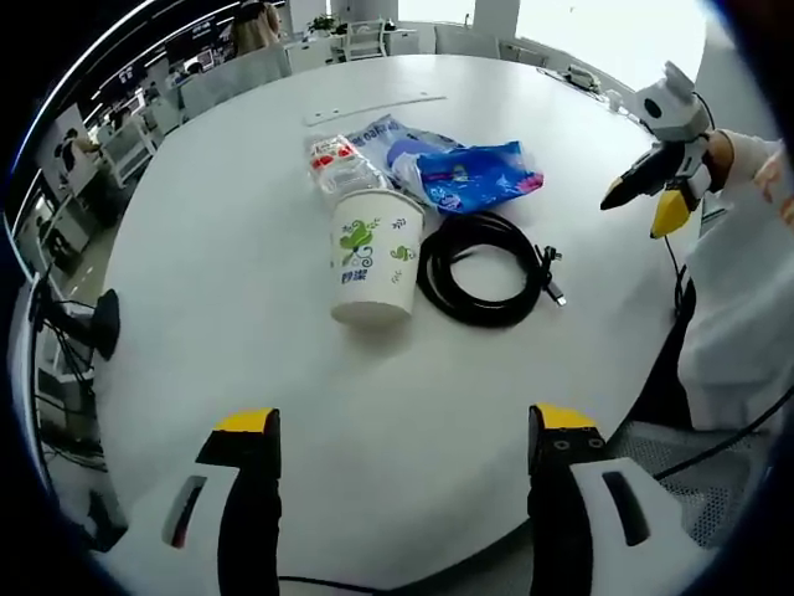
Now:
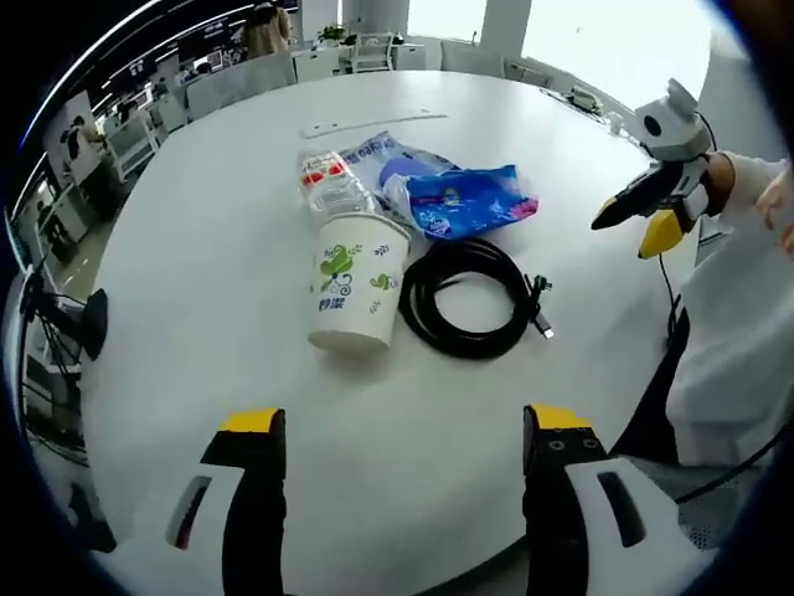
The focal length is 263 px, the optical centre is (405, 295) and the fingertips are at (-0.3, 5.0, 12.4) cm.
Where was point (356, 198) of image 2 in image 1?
[367, 177]
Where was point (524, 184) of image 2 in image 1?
[528, 159]
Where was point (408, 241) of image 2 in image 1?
[422, 215]
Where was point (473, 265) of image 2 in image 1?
[485, 237]
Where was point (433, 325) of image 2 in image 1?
[450, 296]
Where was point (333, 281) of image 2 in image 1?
[354, 254]
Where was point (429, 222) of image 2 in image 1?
[441, 198]
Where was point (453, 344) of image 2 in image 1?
[470, 313]
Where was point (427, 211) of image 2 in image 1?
[437, 187]
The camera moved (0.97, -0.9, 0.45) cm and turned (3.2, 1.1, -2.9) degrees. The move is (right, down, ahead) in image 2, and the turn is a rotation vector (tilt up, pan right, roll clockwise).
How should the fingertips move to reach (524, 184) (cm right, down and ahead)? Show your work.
Match in image 1: (528, 159)
Lens distortion: too large to triangulate
Estimated depth ~ 24.2 cm
Right of the camera ~ 12.7 cm
Down from the camera ~ -11.8 cm
From the fingertips = (right, down, depth) - fingertips = (12.7, -11.8, 24.2) - (-0.3, 5.0, 12.4) = (13.0, -16.8, 11.8) cm
Between the fingers? no
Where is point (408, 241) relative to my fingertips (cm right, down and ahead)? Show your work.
Match in image 1: (422, 215)
Lens distortion: too large to triangulate
Estimated depth ~ 18.9 cm
Right of the camera = (x - centre x) * depth / focal length = (408 - 405) * 18.9 / 263 = 0.2 cm
Down from the camera = (y - centre y) * depth / focal length = (241 - 295) * 18.9 / 263 = -3.9 cm
From the fingertips = (right, down, depth) - fingertips = (0.2, -3.9, 18.9) - (-0.3, 5.0, 12.4) = (0.5, -8.9, 6.5) cm
Between the fingers? no
